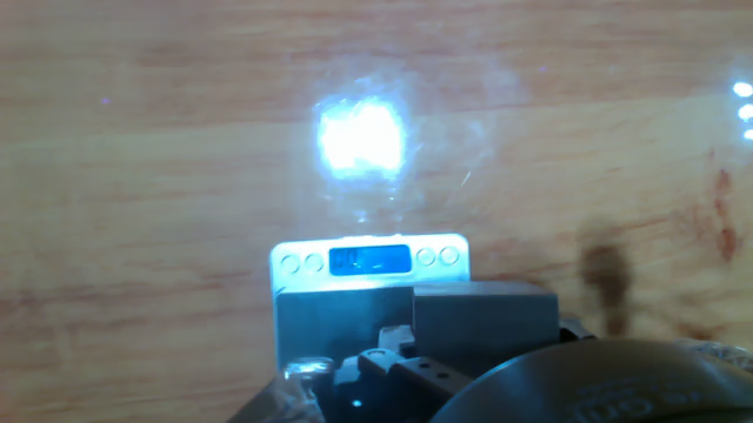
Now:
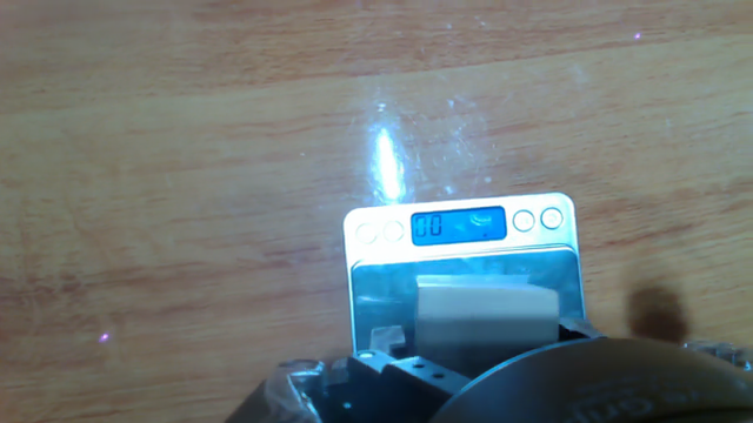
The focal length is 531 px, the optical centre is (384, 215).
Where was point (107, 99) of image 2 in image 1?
[60, 134]
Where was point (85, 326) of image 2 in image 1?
[42, 335]
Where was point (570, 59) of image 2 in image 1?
[473, 116]
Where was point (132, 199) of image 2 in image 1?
[83, 225]
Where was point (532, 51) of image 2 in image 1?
[441, 107]
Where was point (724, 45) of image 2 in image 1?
[607, 108]
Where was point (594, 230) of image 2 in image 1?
[485, 265]
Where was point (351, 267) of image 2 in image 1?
[275, 293]
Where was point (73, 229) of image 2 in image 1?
[31, 250]
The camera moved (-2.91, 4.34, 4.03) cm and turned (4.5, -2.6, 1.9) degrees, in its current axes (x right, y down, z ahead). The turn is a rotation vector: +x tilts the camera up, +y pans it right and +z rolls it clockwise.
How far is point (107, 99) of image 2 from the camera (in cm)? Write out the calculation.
In image 1: (60, 134)
Lens distortion: small
Corrected for the turn = (60, 134) rotated by (-4.5, 2.6, -1.9) degrees = (93, 188)
Parallax in y = 188 - 99 = 89 px
Pixels from centre = 188 - 215 = -27 px
Depth = (focal length * move down - pixels from centre * move ahead) / parallax = (531 * 4.34 - (-27) * 4.03) / 89 = (2304.54 - (-108.81)) / 89 = 2413.35 / 89 = 27.1 cm
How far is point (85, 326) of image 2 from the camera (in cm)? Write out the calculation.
In image 1: (42, 335)
Lens distortion: small
Corrected for the turn = (42, 335) rotated by (-4.5, 2.6, -1.9) degrees = (73, 387)
Parallax in y = 387 - 326 = 61 px
Pixels from centre = 387 - 215 = 172 px
Depth = (focal length * move down - pixels from centre * move ahead) / parallax = (531 * 4.34 - 172 * 4.03) / 61 = (2304.54 - 693.16) / 61 = 1611.38 / 61 = 26.4 cm
